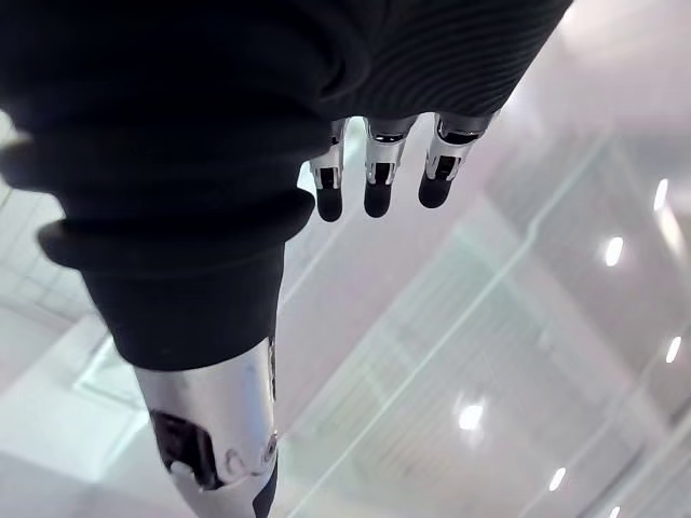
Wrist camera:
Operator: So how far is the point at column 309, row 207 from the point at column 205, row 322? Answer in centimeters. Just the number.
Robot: 3.2
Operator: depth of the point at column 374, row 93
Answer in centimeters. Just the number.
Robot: 7.4
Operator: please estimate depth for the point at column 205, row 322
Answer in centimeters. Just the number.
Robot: 6.0
